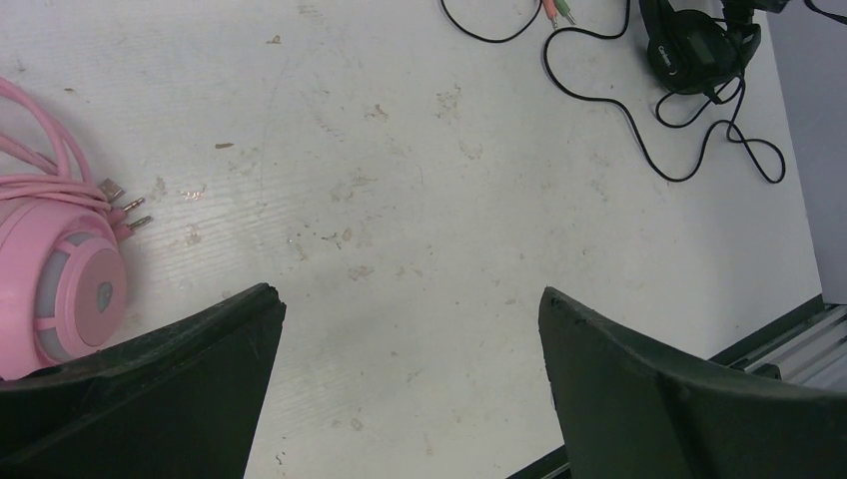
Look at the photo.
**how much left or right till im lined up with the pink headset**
17.2 centimetres to the left

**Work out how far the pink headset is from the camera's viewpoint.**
21.0 centimetres

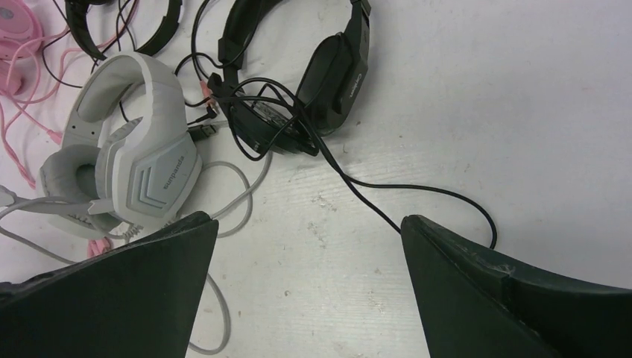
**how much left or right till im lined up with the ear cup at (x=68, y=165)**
26.4 centimetres to the left

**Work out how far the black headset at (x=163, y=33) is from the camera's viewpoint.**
39.7 centimetres

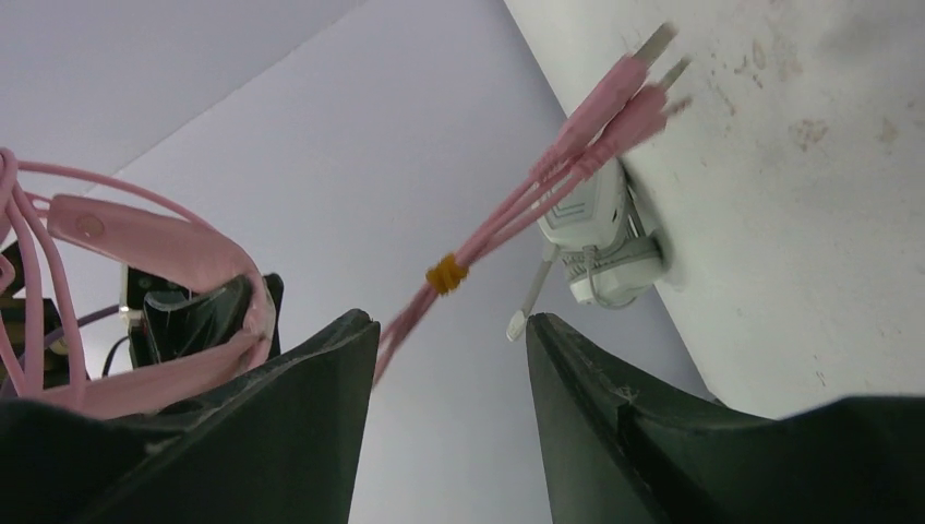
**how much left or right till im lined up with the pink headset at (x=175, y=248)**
15.3 centimetres to the left

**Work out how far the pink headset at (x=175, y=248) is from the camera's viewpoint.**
25.9 centimetres

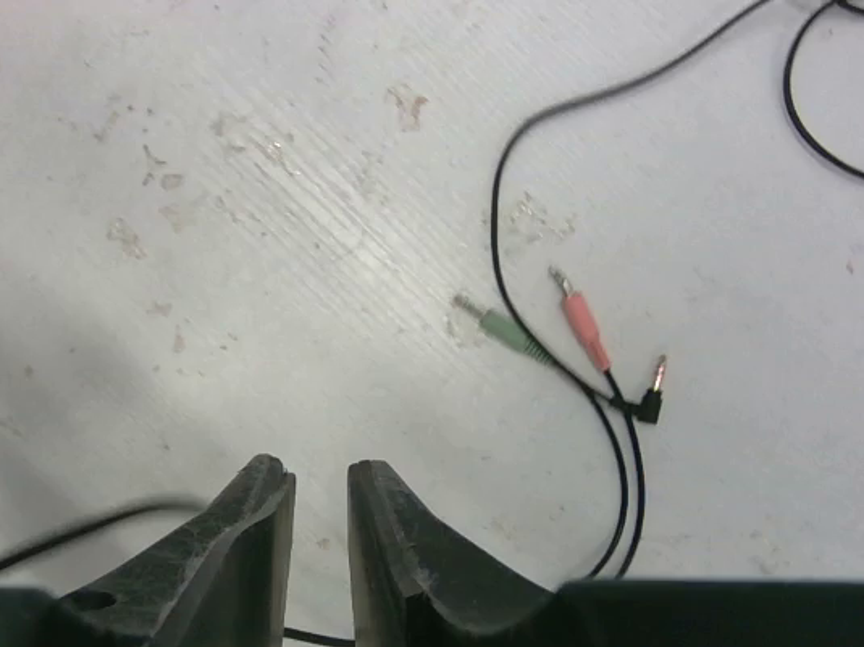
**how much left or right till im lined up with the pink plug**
10.4 centimetres to the right

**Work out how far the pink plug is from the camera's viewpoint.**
28.7 centimetres

